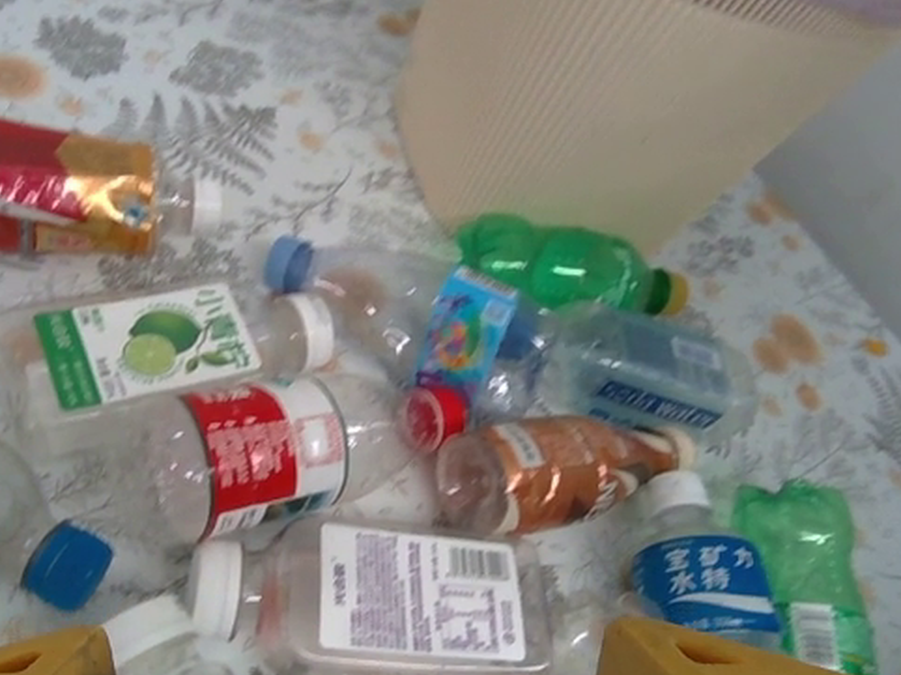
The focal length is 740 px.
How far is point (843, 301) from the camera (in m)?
0.618
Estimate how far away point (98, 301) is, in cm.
34.2
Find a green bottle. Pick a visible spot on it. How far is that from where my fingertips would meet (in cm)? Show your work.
Where the fingertips would meet: pixel (356, 659), depth ~ 9.3 cm
Green bottle: pixel (556, 262), depth ~ 44.3 cm
Ahead = object depth - fingertip depth = 44.3 - 9.3 = 35.0 cm
Right of the fingertips ~ 12.7 cm
Down from the fingertips ~ -10.9 cm
Straight-line distance = sqrt(ahead**2 + right**2 + down**2) = sqrt(35.0**2 + 12.7**2 + (-10.9)**2) = 38.8 cm
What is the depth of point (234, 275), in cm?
42.6
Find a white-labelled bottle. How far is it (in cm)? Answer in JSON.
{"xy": [408, 603], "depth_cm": 31.2}
